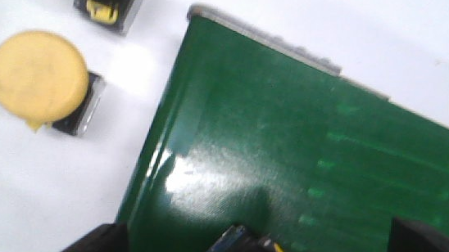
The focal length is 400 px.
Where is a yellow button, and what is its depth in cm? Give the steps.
Pixel: (42, 75)
Endpoints: (42, 31), (42, 123)
Size in the image = 123 - 31 = 92 px
True size: about 3.9 cm
Distance = focal length * true size / size in the image = 400 * 3.9 / 92 = 17.0 cm
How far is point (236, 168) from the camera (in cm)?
19.6
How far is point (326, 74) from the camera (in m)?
0.21
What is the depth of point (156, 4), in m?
0.25
